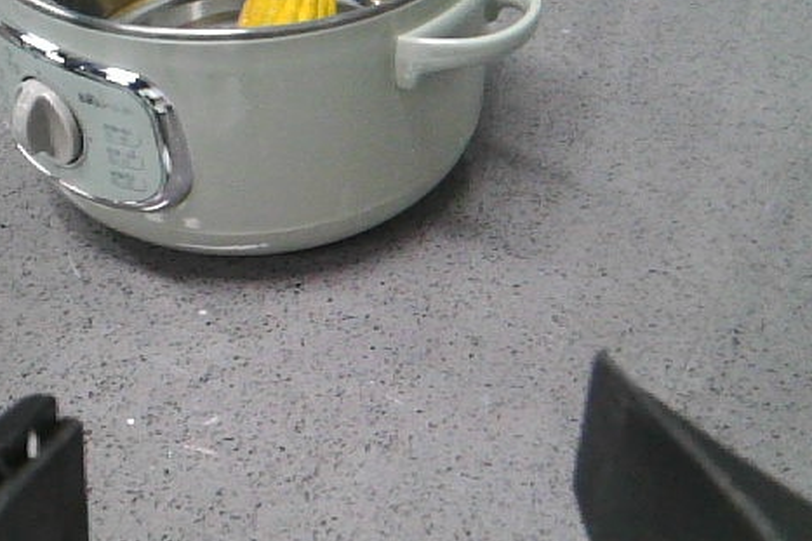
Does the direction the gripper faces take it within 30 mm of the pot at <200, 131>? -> Nope.
